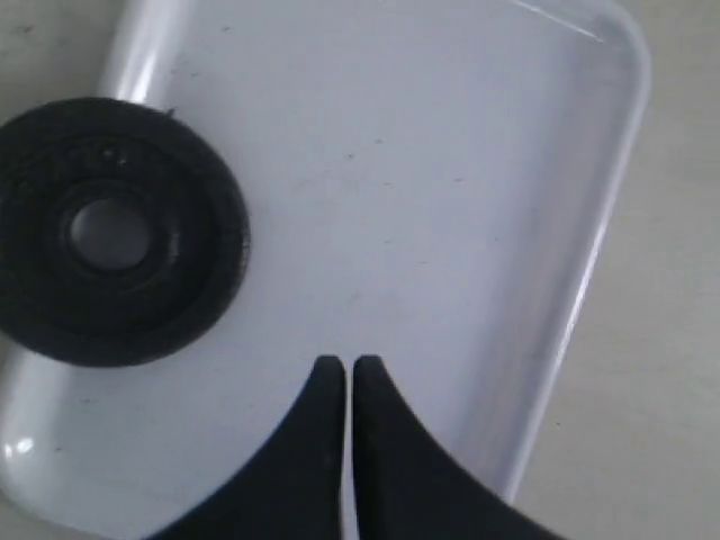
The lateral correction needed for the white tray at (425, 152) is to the right.
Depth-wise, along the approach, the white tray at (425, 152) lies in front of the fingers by 4.9 in.
